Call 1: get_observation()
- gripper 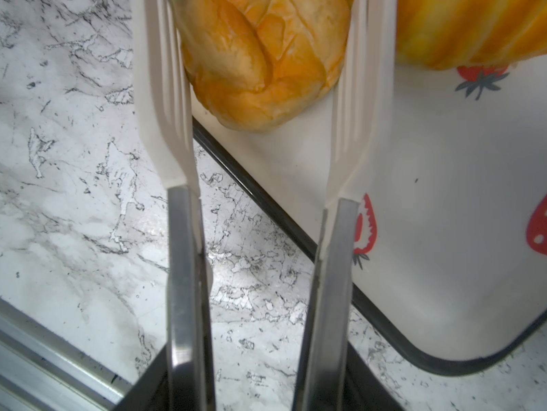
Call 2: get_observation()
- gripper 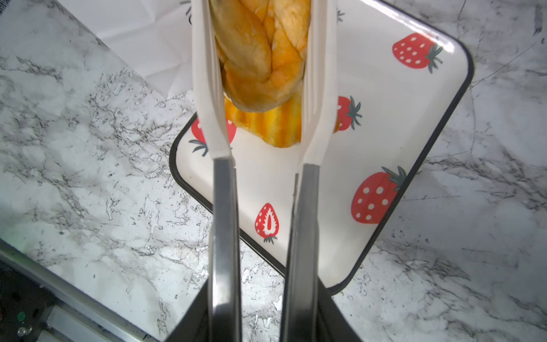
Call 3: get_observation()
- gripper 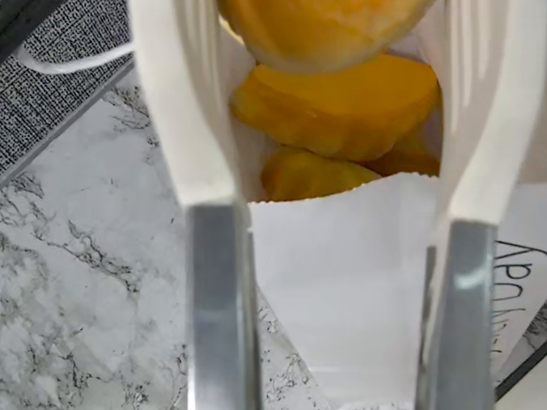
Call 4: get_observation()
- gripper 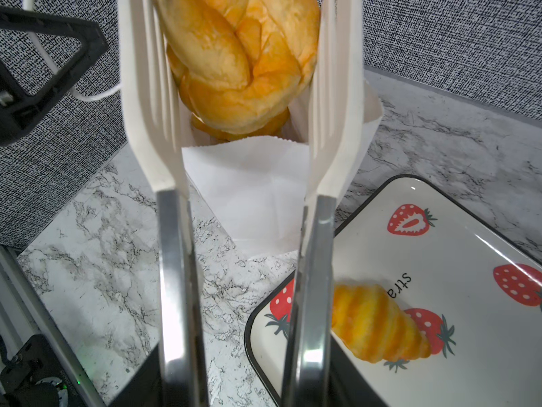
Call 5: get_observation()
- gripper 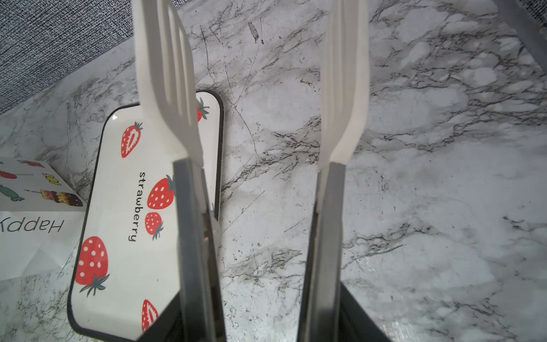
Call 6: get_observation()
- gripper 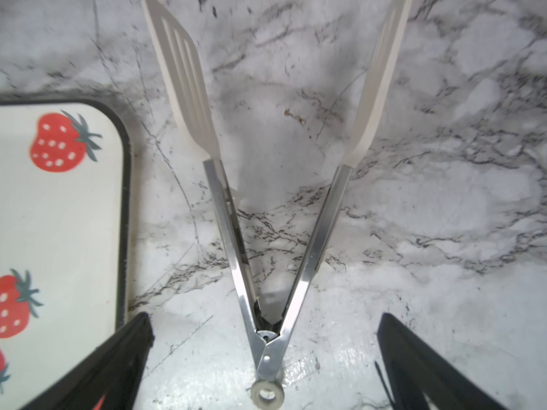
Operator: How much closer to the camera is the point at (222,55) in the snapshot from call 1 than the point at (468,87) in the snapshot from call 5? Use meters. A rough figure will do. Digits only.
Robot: 0.13
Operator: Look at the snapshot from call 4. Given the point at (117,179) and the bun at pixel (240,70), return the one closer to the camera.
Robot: bun at pixel (240,70)
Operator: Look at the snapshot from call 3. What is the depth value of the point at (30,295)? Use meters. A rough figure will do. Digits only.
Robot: 0.49
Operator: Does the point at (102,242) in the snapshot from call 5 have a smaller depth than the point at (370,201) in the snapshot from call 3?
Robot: No.
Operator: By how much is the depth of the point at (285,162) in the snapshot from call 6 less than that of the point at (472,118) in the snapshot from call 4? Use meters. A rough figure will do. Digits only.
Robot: 0.24
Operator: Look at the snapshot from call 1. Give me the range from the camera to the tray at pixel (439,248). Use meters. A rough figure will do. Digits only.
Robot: 0.15
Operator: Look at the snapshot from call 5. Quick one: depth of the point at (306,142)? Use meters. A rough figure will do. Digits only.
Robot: 0.27
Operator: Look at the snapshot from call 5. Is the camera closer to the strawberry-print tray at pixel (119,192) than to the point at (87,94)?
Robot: Yes.
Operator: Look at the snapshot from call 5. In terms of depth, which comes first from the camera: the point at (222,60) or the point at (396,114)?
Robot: point at (396,114)
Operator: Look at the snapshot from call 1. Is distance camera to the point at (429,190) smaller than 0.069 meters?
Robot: No.
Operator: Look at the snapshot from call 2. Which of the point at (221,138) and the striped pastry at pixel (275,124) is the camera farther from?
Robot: striped pastry at pixel (275,124)
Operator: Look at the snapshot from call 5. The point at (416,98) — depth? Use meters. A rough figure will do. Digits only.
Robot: 0.24
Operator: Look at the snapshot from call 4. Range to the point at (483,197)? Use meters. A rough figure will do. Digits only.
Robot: 0.37
